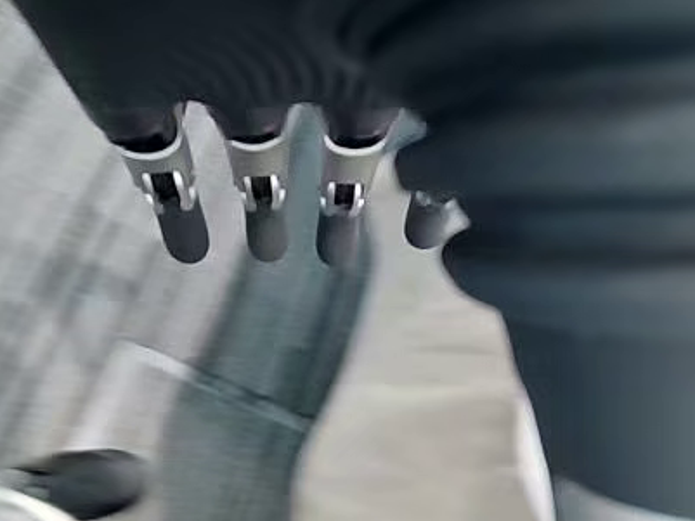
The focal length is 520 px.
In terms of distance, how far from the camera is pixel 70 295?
2.102 ft

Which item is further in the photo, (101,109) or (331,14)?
(101,109)

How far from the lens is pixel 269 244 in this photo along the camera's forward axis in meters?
0.19

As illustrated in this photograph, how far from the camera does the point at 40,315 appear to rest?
618 millimetres

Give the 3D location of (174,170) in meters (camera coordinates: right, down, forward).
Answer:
(-0.047, -0.024, 0.138)

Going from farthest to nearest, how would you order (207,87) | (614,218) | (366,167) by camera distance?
(366,167) > (207,87) > (614,218)

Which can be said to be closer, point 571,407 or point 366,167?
point 571,407

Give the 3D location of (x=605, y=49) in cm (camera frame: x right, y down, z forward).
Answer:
(2.4, -2.0, 5.3)

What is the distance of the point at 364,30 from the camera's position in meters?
0.06

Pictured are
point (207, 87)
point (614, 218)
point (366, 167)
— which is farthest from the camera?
point (366, 167)

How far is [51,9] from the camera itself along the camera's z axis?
71mm

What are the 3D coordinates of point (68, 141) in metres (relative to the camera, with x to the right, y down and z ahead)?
(-0.383, -0.164, 0.691)

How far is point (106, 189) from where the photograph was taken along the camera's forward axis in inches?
27.47

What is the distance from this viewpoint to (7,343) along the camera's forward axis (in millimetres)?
593

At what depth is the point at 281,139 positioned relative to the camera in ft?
0.51

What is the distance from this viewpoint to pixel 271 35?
0.232ft

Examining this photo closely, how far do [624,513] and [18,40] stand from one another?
2.828 feet

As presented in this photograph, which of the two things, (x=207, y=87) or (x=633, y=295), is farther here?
(x=207, y=87)

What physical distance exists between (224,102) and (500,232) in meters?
0.05

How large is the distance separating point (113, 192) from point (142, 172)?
62.9 cm

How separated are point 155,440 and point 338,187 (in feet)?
1.95

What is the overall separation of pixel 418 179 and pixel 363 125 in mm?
75
